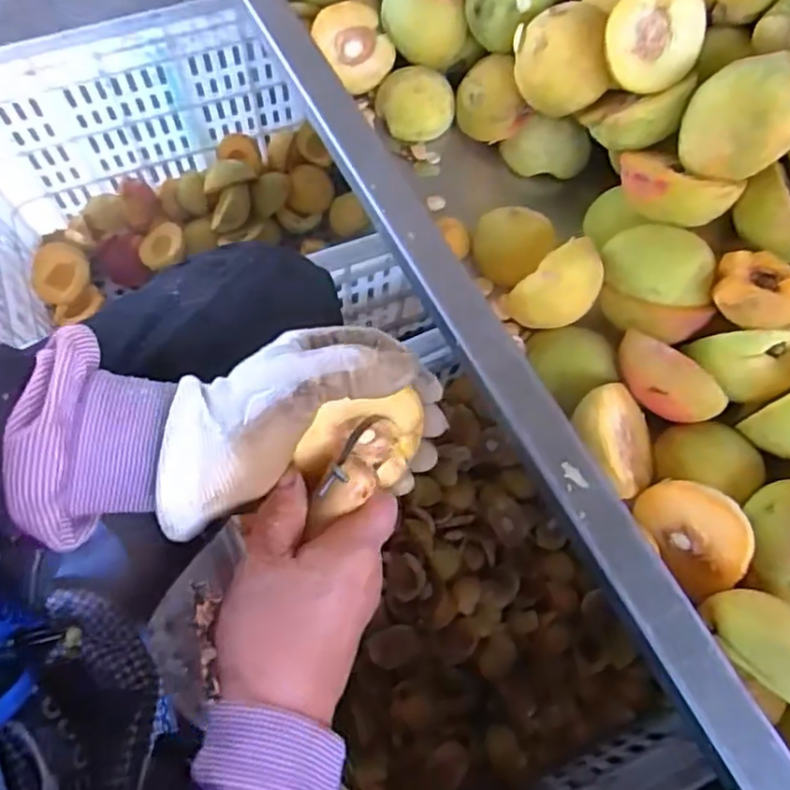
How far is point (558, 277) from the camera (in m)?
0.35
